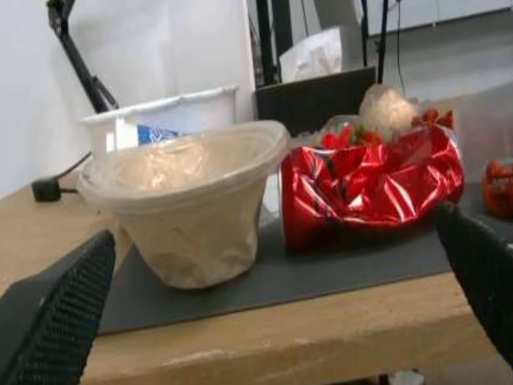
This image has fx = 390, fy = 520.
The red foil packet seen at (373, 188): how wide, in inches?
It's about 2.5 inches across.
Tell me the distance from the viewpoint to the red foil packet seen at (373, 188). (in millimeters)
About 271 millimeters.
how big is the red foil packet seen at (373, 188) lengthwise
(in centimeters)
It's about 12.3 centimeters long.
